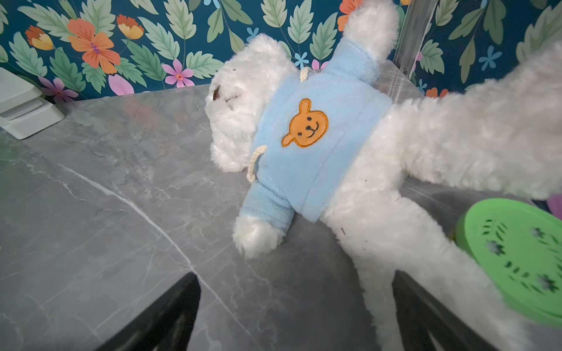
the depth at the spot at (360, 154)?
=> 0.138 metres
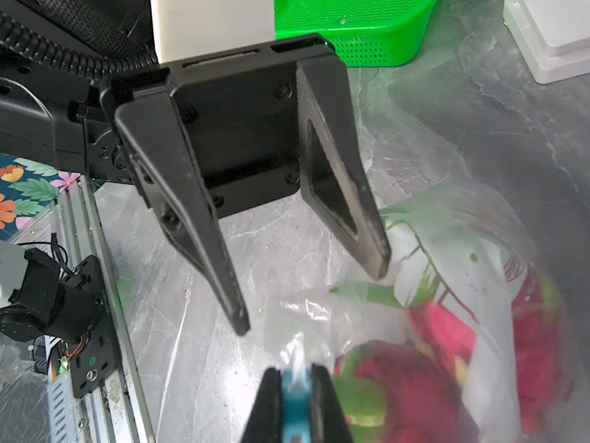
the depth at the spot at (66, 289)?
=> 0.467 metres
